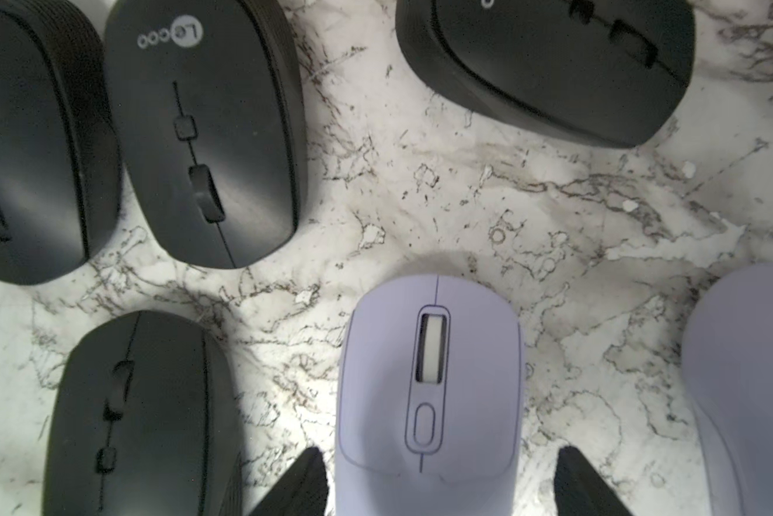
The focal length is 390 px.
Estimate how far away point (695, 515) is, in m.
0.137
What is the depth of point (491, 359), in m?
0.115
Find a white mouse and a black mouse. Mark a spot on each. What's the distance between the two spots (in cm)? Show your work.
White mouse: at (432, 353), depth ≈ 11.4 cm
Black mouse: at (545, 32), depth ≈ 11.6 cm
Gap across the image ≈ 9.4 cm
Depth gap = 11.6 - 11.4 = 0.2 cm
Total distance = sqrt(gap across the image^2 + depth gap^2) = sqrt(9.4^2 + 0.2^2) = 9.4 cm
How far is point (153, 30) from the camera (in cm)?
12.2
